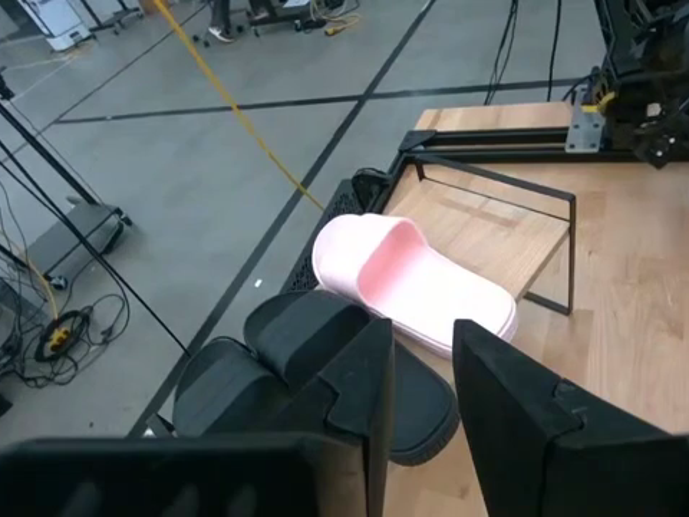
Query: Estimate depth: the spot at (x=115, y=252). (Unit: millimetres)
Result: 2662 millimetres or so.
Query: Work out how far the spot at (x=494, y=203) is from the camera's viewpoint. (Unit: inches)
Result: The camera is 21.9 inches from the spot at (x=494, y=203).
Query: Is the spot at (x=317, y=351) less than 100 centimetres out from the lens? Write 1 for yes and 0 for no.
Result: 1
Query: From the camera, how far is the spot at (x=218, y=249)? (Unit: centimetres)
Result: About 235.3 centimetres from the camera.
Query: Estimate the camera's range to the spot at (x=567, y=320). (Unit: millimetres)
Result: 543 millimetres from the camera.
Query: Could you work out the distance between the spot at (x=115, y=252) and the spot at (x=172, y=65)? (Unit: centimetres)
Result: Roughly 267.1 centimetres in a straight line.
